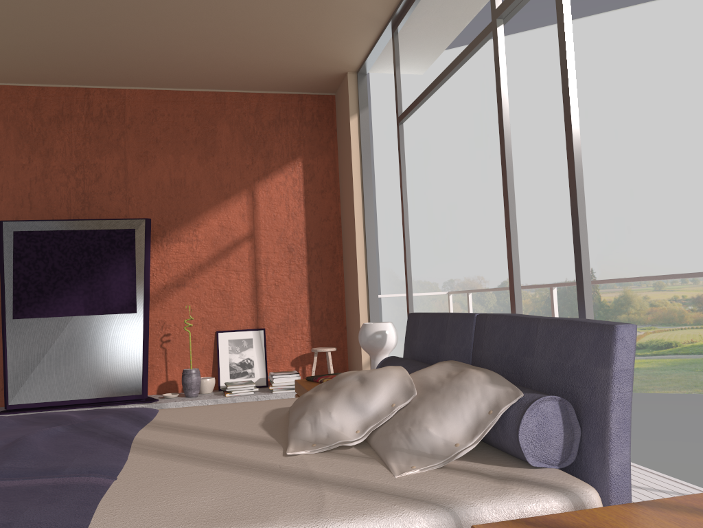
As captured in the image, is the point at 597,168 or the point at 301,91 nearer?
the point at 301,91

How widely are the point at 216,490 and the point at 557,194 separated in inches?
830

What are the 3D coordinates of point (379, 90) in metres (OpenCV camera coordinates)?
(1.13, -6.89, 24.20)

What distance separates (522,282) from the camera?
21.5 m

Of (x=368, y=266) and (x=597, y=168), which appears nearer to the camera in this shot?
(x=368, y=266)

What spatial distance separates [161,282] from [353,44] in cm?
275

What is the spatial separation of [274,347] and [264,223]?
3.95 ft

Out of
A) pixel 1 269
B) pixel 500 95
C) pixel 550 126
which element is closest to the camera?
pixel 500 95

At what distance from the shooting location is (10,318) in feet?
16.3

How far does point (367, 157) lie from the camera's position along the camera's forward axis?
18.4 feet

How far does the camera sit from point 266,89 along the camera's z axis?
6.00m

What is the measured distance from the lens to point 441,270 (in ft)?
74.8

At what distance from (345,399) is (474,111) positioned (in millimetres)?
21795

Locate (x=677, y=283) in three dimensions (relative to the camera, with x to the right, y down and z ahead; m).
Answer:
(10.36, 0.62, 19.31)

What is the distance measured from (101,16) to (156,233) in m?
2.01

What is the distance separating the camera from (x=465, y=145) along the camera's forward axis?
74.0ft

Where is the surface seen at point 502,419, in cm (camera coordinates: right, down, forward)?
(41, 43, 168)

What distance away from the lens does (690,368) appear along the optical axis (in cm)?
1907

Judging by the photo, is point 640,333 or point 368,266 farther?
point 640,333

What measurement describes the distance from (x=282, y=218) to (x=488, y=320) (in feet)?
13.1

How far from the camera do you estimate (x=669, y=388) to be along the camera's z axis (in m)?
19.3

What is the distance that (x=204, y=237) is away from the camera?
5807 mm

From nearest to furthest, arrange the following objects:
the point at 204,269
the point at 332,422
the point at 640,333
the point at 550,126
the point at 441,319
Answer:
the point at 332,422
the point at 441,319
the point at 204,269
the point at 640,333
the point at 550,126
